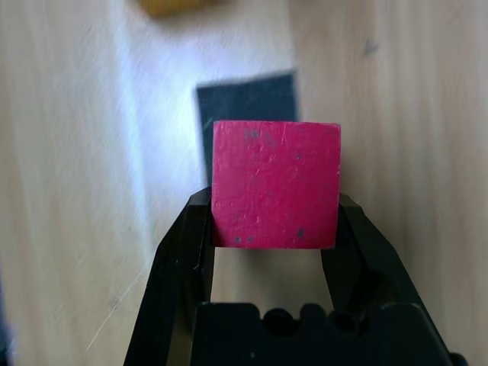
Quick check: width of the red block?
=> about 1.7 inches
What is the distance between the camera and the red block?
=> about 3.9 inches
